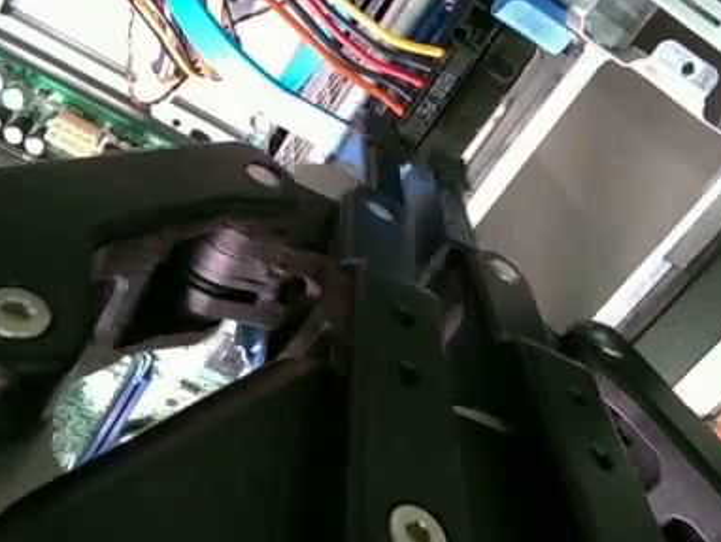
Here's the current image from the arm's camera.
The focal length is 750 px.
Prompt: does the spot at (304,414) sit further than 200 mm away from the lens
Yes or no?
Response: No.

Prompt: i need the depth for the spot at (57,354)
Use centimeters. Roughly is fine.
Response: 7 cm.

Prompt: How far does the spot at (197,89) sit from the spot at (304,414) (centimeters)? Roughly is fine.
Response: 26 cm.

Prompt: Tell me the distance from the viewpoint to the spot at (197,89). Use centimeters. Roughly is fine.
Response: 31 cm.

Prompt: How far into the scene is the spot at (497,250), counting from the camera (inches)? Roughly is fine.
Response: 12 in.

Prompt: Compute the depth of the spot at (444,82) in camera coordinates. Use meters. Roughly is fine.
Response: 0.16 m.

